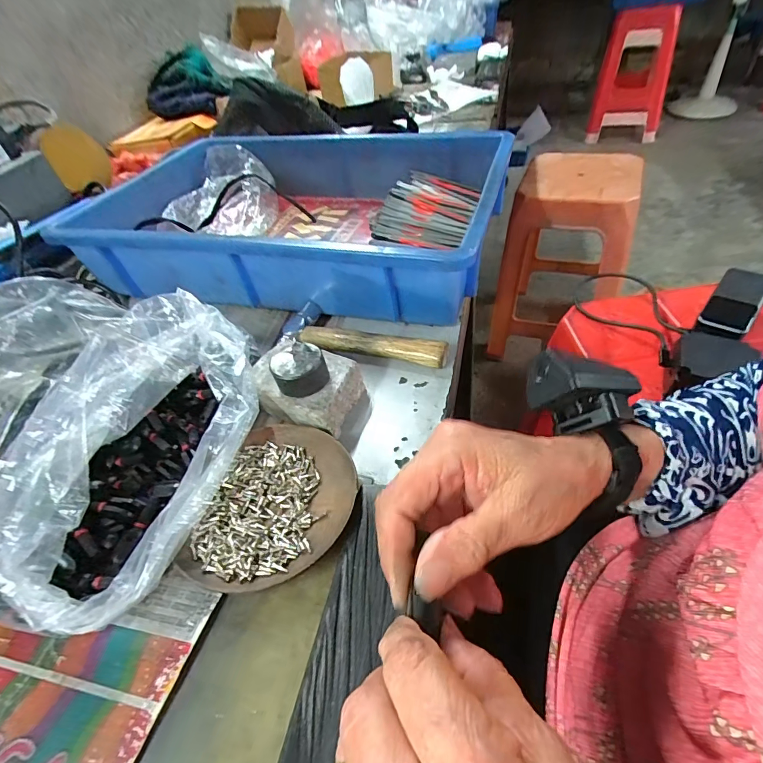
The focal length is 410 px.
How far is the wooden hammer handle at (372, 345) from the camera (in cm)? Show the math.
Edges: (298, 335), (445, 356)
Physical span ≈ 12.8 cm
Apparent span = √((445 − 298)² + (356 − 335)²) = 148 px
Distance from the camera = focal length × physical span ÷ apparent span = 410 × 12.8 ÷ 148 = 35.5 cm
